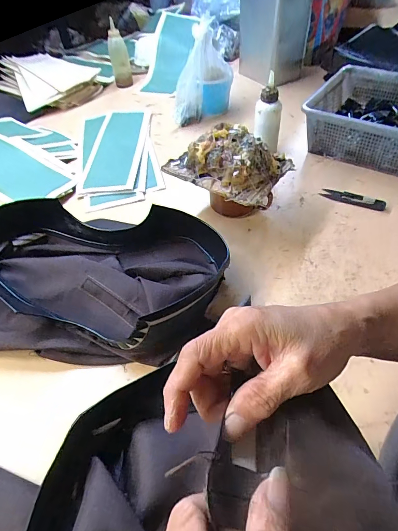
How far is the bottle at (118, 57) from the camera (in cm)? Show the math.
Opposite edges: (110, 17), (126, 88)
Real size ≈ 19.4 cm
Size in pixels = sqrt((126 - 110)^2 + (88 - 17)^2) = 73 px
Focal length ≈ 320 px
Depth = focal length * real size / size in pixels = 320 * 19.4 / 73 = 85.0 cm
